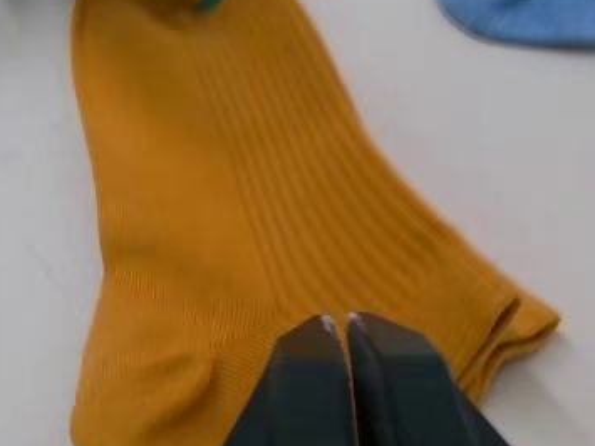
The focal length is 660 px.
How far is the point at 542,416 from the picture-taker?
5.26 inches

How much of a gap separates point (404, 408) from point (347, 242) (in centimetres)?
9.4

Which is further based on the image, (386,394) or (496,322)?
(496,322)

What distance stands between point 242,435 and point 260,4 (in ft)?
0.595

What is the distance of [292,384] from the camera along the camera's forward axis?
7.2cm

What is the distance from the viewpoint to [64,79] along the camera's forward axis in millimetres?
220

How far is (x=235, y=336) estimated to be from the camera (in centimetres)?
14.4

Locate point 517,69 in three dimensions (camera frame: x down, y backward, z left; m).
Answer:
(-0.049, -0.214, -0.070)

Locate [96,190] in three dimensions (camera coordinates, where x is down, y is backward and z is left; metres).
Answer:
(-0.009, -0.177, 0.054)

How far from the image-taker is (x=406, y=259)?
157 millimetres

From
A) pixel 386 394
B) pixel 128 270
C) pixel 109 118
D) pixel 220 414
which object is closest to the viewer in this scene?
pixel 386 394

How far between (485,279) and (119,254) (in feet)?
0.289

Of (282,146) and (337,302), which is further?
(282,146)

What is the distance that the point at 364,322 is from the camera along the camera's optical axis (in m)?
0.088

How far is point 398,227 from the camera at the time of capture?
0.162 meters

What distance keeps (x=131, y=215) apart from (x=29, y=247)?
2.9 cm

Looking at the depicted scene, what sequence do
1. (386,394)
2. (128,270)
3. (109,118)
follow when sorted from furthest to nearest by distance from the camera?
(109,118) → (128,270) → (386,394)

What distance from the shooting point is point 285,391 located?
7.1cm

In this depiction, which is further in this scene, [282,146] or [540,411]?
[282,146]

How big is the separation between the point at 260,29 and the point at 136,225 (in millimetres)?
85

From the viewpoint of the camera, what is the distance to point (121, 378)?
13.3cm

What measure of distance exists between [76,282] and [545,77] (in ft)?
0.507

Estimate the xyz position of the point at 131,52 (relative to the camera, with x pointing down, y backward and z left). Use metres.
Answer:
(-0.055, -0.215, 0.054)
